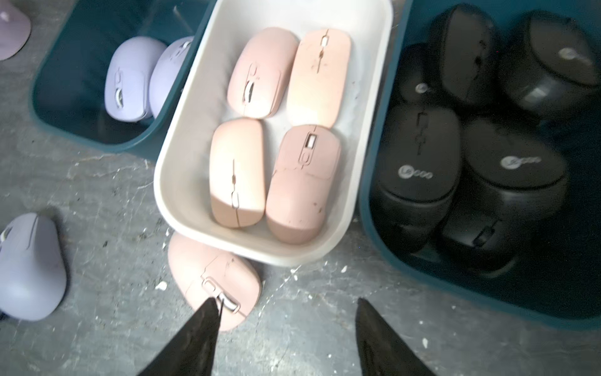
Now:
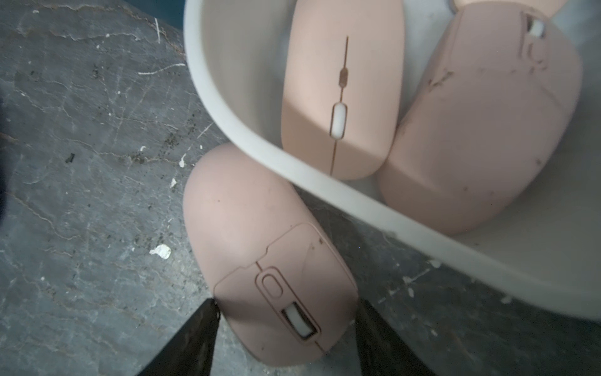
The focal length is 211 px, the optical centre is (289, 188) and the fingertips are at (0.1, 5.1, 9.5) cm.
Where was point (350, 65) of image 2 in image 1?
[236, 173]
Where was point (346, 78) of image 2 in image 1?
[235, 179]
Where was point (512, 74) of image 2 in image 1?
[295, 170]
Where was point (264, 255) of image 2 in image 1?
[204, 272]
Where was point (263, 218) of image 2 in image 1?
[203, 255]
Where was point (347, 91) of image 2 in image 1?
[236, 185]
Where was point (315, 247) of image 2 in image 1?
[229, 264]
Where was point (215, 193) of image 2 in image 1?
[181, 248]
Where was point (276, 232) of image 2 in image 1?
[209, 260]
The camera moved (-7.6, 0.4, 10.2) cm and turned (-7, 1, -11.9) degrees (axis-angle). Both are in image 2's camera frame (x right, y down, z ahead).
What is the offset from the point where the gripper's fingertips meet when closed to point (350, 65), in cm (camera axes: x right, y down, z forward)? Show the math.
In image 1: (236, 173)
Lens distortion: small
With the camera's turn undone = (236, 173) rotated by (7, -1, 11.9) degrees = (238, 135)
Shift in x = 238 - 350 = -112 px
Pixels from centre = 238 - 289 = -51 px
Depth = (focal length * move right - pixels from centre * move ahead) / shift = (211 * (-7.6) - (-51) * 10.2) / (-112) = (-1603.6 - (-520.2)) / (-112) = -1083.4 / (-112) = 9.7 cm
Right of the camera ≈ 2.8 cm
Down from the camera ≈ -5.2 cm
From the fingertips = (right, down, depth) - fingertips = (2.8, -5.2, 9.7) - (0.1, 5.1, 9.5) = (2.7, -10.3, 0.2) cm
Between the fingers? no
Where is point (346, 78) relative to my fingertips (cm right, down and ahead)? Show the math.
In image 1: (235, 179)
Lens distortion: small
With the camera's turn undone = (235, 179) rotated by (7, -1, 11.9) degrees = (236, 141)
Shift in x = 236 - 346 = -110 px
Pixels from centre = 236 - 289 = -53 px
Depth = (focal length * move right - pixels from centre * move ahead) / shift = (211 * (-7.6) - (-53) * 10.2) / (-110) = (-1603.6 - (-540.6)) / (-110) = -1063 / (-110) = 9.7 cm
Right of the camera ≈ 2.6 cm
Down from the camera ≈ -4.7 cm
From the fingertips = (right, down, depth) - fingertips = (2.6, -4.7, 9.7) - (0.1, 5.1, 9.5) = (2.5, -9.8, 0.2) cm
Between the fingers? no
